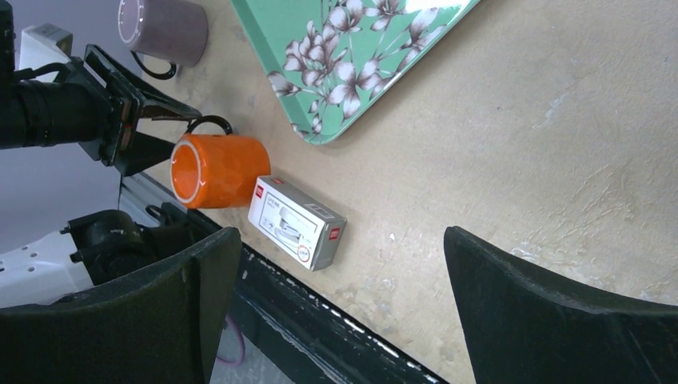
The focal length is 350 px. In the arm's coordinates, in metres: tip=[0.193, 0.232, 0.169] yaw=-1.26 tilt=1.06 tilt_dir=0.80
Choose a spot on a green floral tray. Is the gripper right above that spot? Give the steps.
Green floral tray: pixel (337, 47)
Going straight down, the gripper lands at: (473, 214)
Error right in the image ≈ -0.130 m
Error up in the image ≈ 0.159 m
Image right, in the arm's axes = (cos(yaw), sin(yaw)) = (cos(-1.26), sin(-1.26)) = (0.306, -0.952)
Image up, in the arm's axes = (-sin(yaw), cos(yaw)) = (0.952, 0.306)
Move = error right * image right + error up * image up = -0.130 * (0.306, -0.952) + 0.159 * (0.952, 0.306) = (0.112, 0.172) m
Target = tip + move = (0.193, 0.232) + (0.112, 0.172) = (0.305, 0.404) m
Length of the move = sqrt(0.112^2 + 0.172^2) = 0.205 m
Lined up (within 0.02 m)? 0.205 >= 0.02, so no
